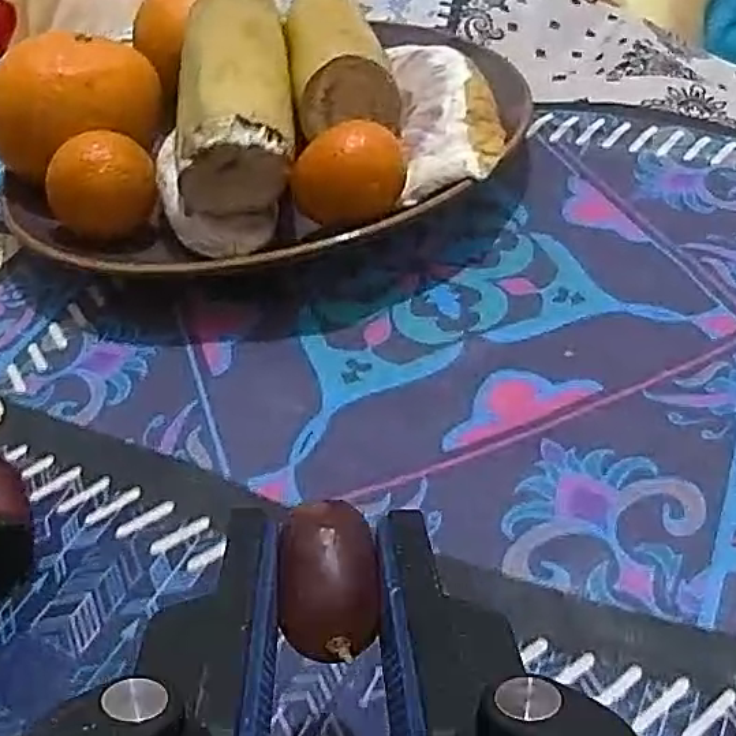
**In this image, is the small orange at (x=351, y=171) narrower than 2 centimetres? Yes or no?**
No

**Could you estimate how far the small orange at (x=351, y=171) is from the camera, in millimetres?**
228 millimetres

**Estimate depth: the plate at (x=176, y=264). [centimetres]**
23.1 centimetres

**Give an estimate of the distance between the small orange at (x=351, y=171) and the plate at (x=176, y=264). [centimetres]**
5.4 centimetres

